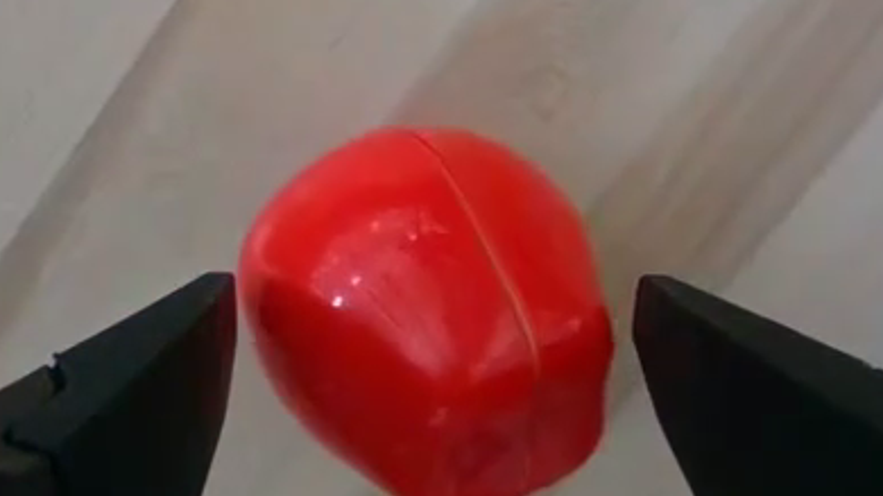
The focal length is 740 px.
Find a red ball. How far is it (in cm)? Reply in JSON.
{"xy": [422, 302], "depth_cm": 9.6}
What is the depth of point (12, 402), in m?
0.067
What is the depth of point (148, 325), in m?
0.085
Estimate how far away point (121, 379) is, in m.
0.071
